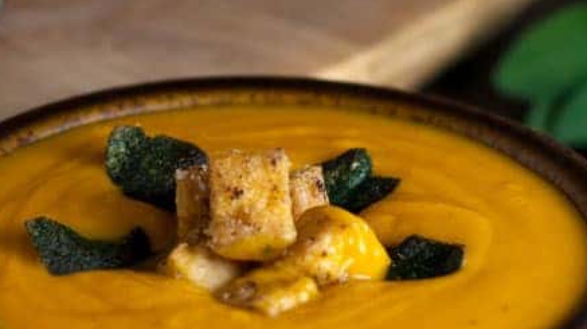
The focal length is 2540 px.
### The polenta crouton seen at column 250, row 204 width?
0.9 inches.

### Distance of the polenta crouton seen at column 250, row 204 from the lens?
20.2 inches.

